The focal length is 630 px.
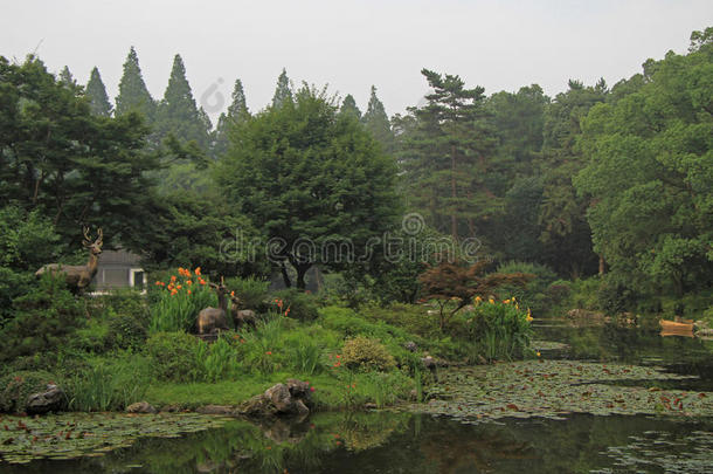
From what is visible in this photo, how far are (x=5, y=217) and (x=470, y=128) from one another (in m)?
51.2

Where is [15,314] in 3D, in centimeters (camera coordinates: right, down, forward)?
(-696, 158, 1280)

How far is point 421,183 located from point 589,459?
51944mm

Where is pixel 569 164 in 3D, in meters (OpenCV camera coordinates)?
(18.24, -6.20, 53.62)

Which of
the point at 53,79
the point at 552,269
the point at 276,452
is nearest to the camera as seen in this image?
the point at 276,452

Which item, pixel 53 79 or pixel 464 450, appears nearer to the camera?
pixel 464 450

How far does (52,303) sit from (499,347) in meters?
12.9

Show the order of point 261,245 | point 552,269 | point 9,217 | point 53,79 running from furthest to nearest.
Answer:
point 552,269, point 261,245, point 53,79, point 9,217

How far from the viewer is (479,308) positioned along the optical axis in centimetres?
2019

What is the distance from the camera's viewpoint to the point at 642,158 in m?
36.2

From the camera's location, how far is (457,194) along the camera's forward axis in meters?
60.8

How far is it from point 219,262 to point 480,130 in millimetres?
43143

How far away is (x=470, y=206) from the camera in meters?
58.8

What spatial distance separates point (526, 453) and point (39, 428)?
764 centimetres

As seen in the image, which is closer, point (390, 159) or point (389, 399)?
point (389, 399)

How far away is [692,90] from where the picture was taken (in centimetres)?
3409

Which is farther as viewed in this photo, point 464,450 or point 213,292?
point 213,292

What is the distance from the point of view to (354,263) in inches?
1128

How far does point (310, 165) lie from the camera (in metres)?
27.1

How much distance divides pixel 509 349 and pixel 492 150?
4350cm

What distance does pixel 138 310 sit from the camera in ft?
53.4

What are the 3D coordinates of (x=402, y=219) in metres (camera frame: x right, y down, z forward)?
(2.27, -0.86, 30.78)

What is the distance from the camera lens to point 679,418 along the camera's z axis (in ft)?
36.9
